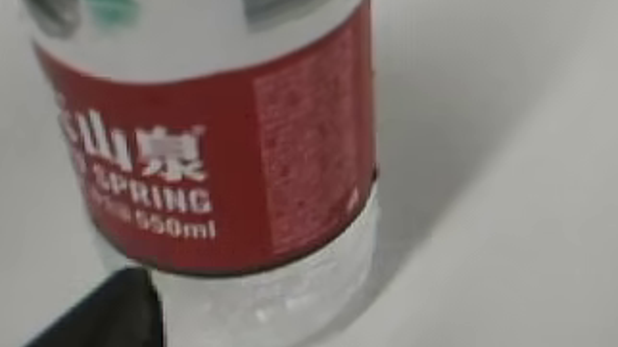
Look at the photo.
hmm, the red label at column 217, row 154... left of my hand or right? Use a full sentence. To bring the tool in line with the red label at column 217, row 154, nudge it left.
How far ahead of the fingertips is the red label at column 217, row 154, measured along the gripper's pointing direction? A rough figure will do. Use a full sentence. In the gripper's forward direction, the gap from the tips to the red label at column 217, row 154 measures 5 cm.
